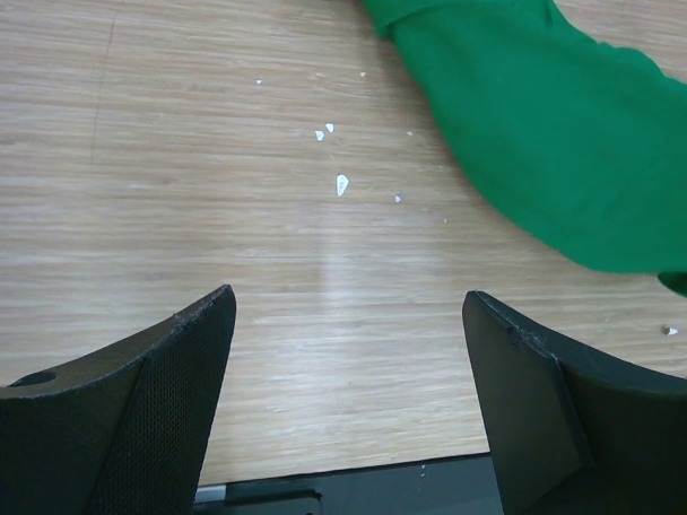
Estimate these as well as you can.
Query: Lateral shift needed to align the end effector with the cloth @ (596, 150) (centimeters)? Round it. Answer in a sentence.
Result: I need to move sideways to line up with the cloth @ (596, 150), and the move is 16 cm to the right.
Query: How much further along its pointing direction must the tool tip go to reach the level of the cloth @ (596, 150) (centimeters)? Round it. Answer in a sentence.
Result: Along the tool axis, the cloth @ (596, 150) sits beyond the tool tip by 16 cm.
